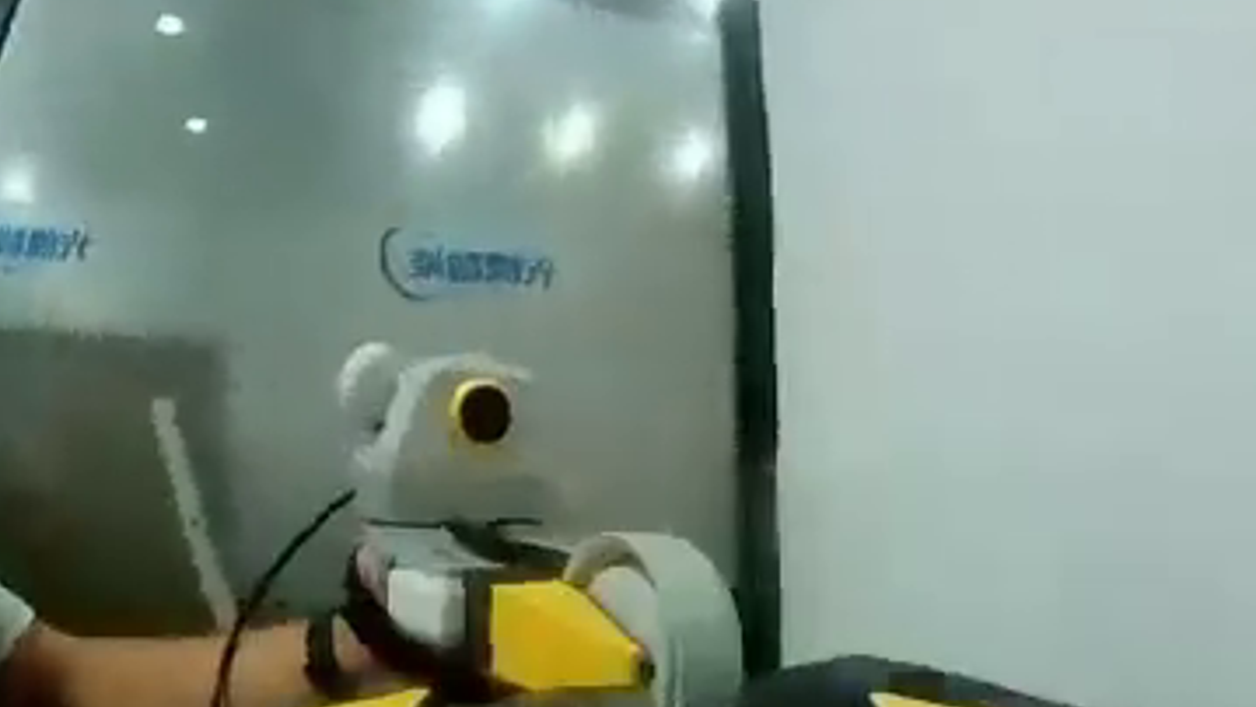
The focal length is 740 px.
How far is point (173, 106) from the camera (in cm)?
79.4
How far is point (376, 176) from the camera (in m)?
0.916
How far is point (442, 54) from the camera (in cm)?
96.5
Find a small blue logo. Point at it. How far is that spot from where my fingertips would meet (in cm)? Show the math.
Where the fingertips would meet: at (719, 661), depth ≈ 12.8 cm
Small blue logo: at (428, 267), depth ≈ 93.9 cm
Forward = object depth − fingertip depth = 93.9 − 12.8 = 81.1 cm
Right of the fingertips ≈ -31.5 cm
Down from the fingertips ≈ -17.8 cm
Straight-line distance = √(forward² + right² + down²) = √(81.1² + (-31.5)² + (-17.8)²) = 88.8 cm
